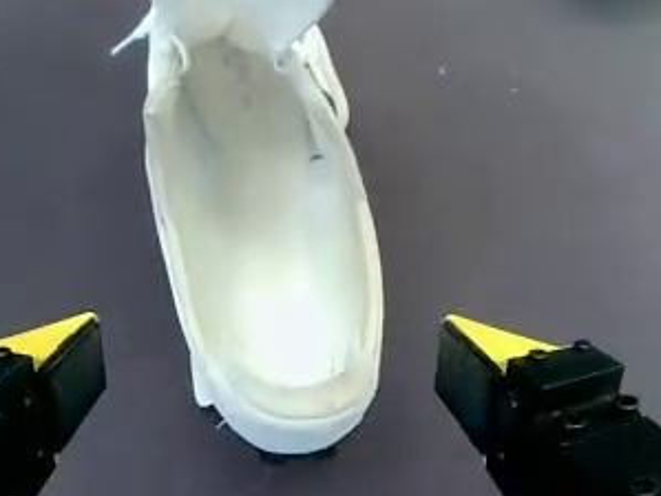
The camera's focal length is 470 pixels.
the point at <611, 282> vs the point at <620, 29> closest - The point at <611, 282>.
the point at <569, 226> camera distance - 10.7 in.
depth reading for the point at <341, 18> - 11.6 in.
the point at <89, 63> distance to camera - 10.6 in.
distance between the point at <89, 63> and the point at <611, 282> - 15.0 in.
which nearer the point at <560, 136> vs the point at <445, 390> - The point at <445, 390>.
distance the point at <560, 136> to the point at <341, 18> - 6.9 in.
